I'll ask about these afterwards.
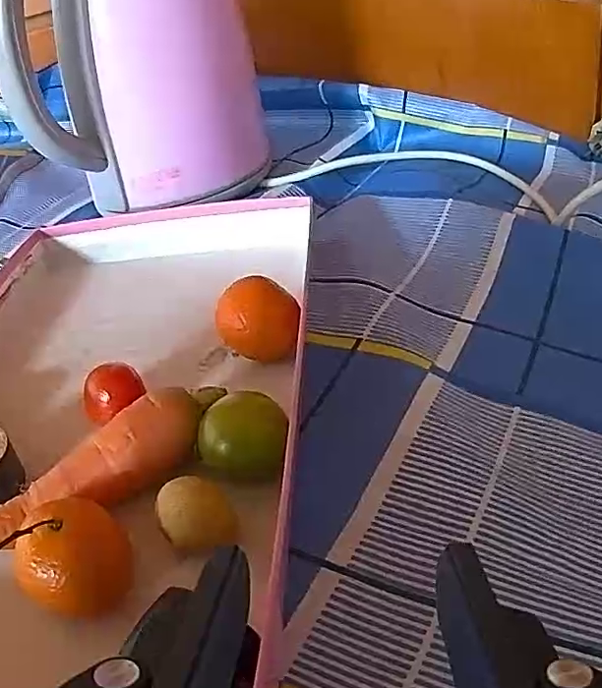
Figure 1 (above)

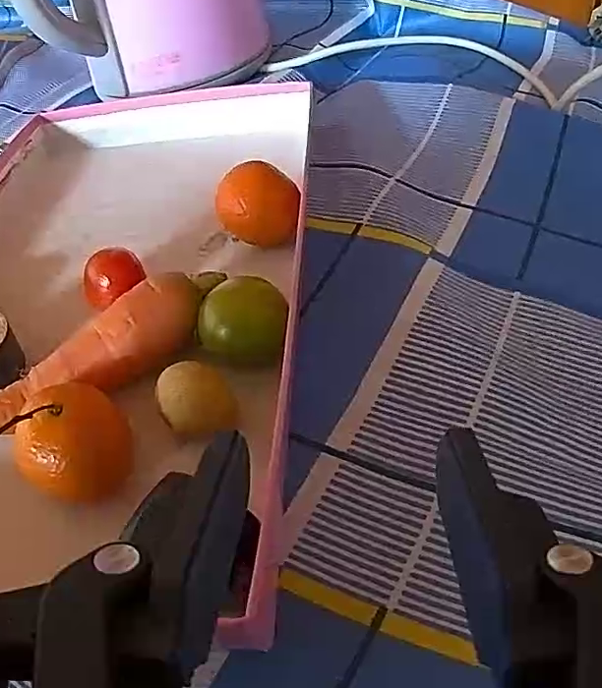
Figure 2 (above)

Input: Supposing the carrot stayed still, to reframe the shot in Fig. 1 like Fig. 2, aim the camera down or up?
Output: down
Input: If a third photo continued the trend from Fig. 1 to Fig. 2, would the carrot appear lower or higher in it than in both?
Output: higher
